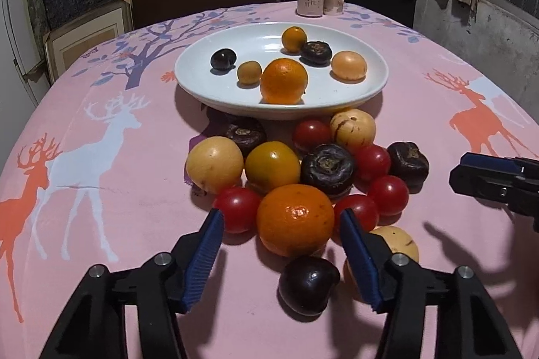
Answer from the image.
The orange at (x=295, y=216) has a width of 0.043 m.
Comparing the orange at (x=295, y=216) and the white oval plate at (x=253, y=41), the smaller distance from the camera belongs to the orange.
